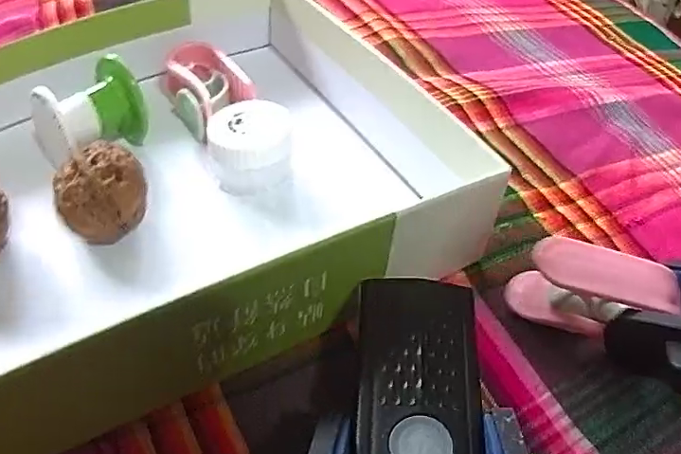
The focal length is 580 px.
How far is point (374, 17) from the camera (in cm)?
26.7
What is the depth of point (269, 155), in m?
0.167
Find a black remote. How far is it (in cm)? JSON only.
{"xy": [416, 421], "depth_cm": 11.5}
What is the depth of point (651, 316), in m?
0.140
